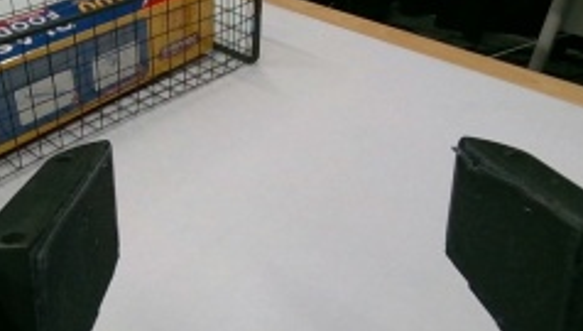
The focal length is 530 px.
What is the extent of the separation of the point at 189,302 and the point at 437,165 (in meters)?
0.167

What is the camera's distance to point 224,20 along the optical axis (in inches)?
17.80

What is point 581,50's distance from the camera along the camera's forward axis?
6.648 ft

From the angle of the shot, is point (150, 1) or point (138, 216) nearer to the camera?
point (138, 216)

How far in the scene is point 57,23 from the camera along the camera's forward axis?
0.241 metres

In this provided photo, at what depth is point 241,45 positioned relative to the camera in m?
0.420

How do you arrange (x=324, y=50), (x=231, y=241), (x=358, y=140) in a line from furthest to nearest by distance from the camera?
(x=324, y=50)
(x=358, y=140)
(x=231, y=241)

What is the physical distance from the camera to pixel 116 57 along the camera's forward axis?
1.058 ft

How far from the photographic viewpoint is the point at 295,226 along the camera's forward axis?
0.265m

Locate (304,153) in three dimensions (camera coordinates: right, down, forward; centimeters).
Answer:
(0.7, -0.7, 31.4)

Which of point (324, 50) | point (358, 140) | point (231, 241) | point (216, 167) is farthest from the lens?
point (324, 50)

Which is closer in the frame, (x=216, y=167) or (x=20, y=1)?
(x=216, y=167)

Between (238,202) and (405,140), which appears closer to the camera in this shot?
(238,202)

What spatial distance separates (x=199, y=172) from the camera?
29.1 cm

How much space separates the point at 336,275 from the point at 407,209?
0.062m

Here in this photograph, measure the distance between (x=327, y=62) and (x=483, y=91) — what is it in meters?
0.113

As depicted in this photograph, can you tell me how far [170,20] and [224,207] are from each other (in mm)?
150

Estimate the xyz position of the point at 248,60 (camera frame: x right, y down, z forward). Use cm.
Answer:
(-3.3, -7.9, 39.7)

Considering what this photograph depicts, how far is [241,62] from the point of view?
397 mm

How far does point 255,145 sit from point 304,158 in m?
0.030

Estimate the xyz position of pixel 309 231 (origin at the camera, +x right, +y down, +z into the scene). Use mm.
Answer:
(8, 32, 264)

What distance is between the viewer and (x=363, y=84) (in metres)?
0.384

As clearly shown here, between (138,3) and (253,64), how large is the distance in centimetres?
10.3
